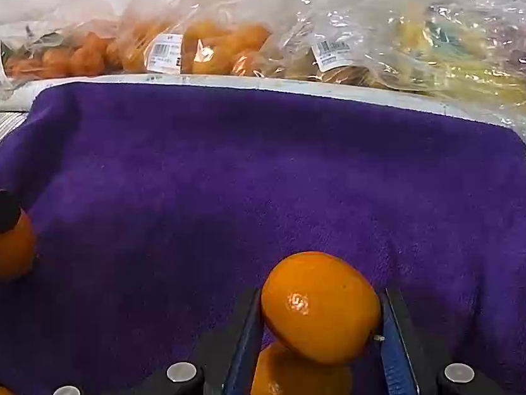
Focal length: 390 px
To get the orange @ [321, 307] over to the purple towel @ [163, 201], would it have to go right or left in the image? left
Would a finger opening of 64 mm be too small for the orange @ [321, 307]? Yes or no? No
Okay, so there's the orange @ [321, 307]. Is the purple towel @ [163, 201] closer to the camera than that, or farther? farther
